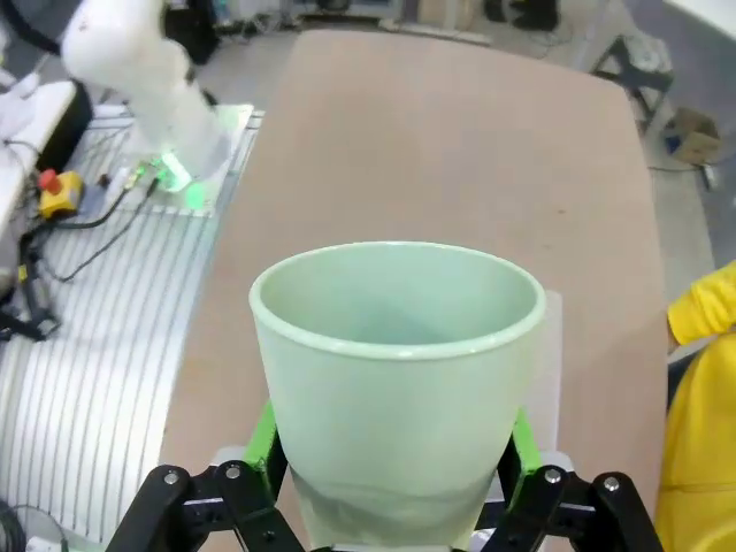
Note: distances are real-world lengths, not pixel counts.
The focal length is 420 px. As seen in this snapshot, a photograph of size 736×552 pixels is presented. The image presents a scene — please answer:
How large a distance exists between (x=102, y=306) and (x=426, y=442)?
70.3 centimetres

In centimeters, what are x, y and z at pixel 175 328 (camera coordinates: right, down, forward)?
(-30.1, 6.7, 59.5)

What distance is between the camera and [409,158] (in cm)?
52.6

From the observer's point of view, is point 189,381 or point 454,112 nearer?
point 189,381

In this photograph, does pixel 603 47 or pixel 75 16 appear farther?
pixel 603 47

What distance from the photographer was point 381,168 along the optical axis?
521 millimetres

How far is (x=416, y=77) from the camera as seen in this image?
0.582 meters

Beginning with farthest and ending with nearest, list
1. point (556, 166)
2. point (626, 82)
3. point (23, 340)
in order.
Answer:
point (626, 82)
point (23, 340)
point (556, 166)

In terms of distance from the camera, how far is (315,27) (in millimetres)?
1855

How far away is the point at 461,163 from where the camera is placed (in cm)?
52.3

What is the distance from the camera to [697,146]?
1461 millimetres

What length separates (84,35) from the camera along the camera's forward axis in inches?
12.38

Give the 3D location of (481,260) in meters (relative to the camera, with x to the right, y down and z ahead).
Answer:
(0.035, -0.008, 0.124)

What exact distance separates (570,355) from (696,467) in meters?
0.217

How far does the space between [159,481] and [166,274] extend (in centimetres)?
60.7

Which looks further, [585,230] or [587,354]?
[585,230]

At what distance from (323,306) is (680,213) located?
194.5 cm

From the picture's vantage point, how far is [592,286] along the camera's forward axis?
460mm

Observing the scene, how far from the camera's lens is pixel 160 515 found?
3.03 inches

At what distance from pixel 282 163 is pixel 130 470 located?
0.511 metres

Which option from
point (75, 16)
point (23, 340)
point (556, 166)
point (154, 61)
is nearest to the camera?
point (75, 16)

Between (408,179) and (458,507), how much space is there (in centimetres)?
46.1

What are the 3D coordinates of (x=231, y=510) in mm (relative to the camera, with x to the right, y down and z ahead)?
(-33, 53, 85)
